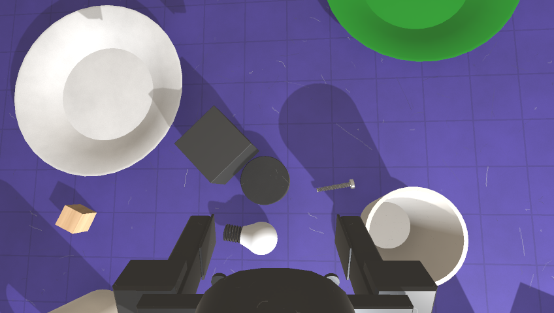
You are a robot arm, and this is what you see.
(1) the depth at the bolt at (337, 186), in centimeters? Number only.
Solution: 30.4
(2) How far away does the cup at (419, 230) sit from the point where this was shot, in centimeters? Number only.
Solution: 27.9
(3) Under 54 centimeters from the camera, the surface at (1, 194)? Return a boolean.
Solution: True
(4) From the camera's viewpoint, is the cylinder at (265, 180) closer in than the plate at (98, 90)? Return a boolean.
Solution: True
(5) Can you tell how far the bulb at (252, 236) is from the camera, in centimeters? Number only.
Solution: 28.2
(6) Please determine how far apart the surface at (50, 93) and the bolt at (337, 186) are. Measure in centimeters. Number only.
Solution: 33.4
